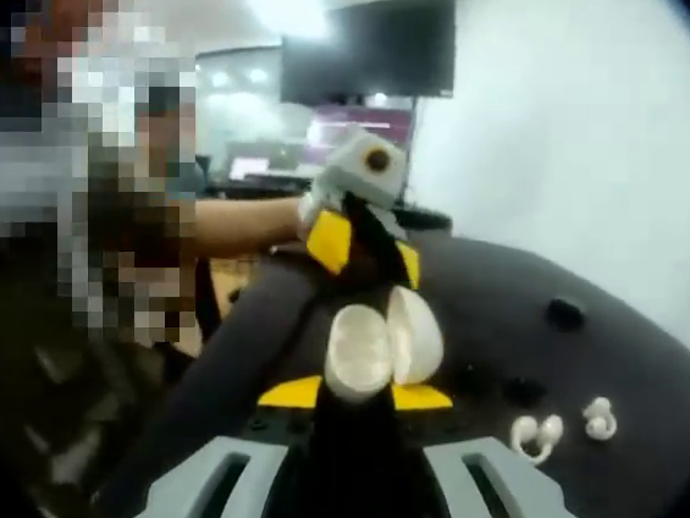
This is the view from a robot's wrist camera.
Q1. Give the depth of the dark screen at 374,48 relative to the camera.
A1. 57.8 centimeters

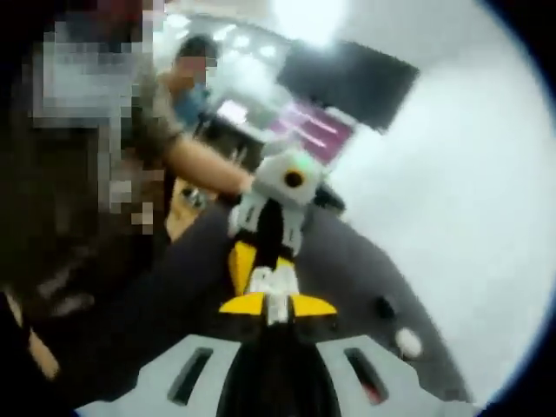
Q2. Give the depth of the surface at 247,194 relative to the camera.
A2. 22.0 centimeters

